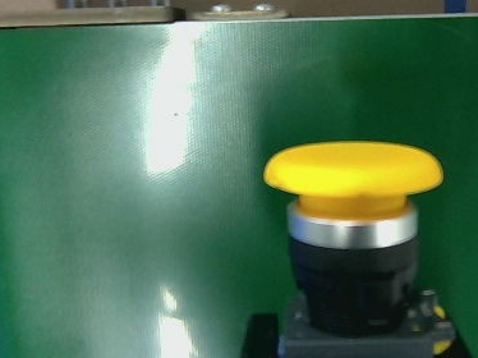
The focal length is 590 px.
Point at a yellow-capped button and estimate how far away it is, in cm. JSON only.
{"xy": [348, 180], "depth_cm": 12.8}
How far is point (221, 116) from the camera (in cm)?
20.8
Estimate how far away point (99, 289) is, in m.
0.218
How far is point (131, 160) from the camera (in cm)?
21.0
